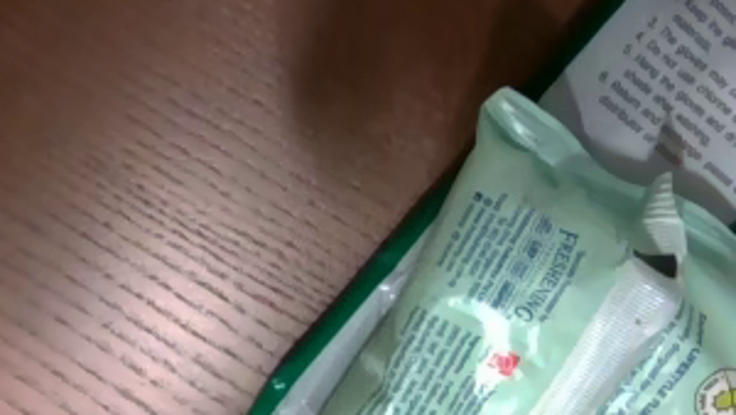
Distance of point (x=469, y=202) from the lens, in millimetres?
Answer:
164 millimetres
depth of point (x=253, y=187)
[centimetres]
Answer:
19.3 centimetres
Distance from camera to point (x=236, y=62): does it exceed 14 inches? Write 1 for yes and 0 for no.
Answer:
0
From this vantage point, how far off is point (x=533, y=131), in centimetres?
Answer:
16.9 centimetres
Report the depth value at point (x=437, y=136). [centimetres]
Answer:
19.0 centimetres
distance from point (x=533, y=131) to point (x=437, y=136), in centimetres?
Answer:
2.7 centimetres
